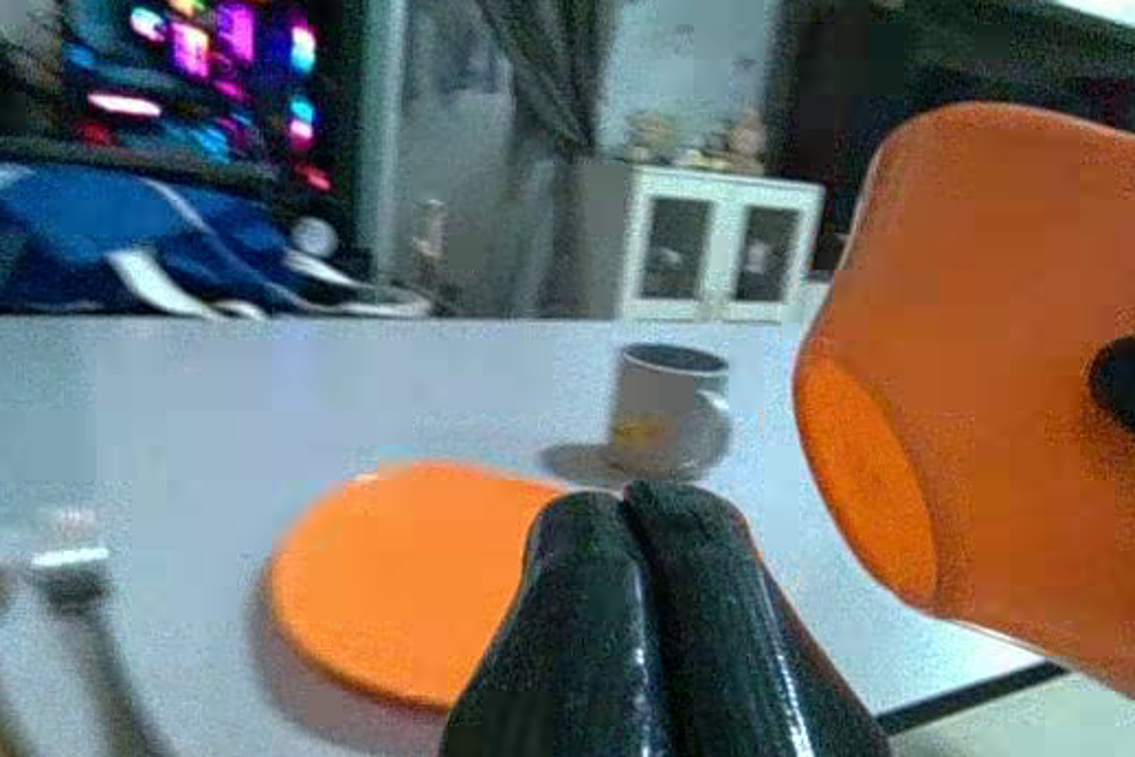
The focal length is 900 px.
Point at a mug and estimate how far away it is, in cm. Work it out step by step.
Pixel: (672, 424)
Endpoints: (616, 407), (729, 415)
Apparent size = √((729 - 616)² + (415 - 407)²) = 113 px
Actual size ≈ 7.8 cm
Distance = focal length × actual size / apparent size = 900 × 7.8 / 113 = 62.1 cm
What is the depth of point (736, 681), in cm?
6.4
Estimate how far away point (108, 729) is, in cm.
31.6
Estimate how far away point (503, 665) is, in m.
0.071
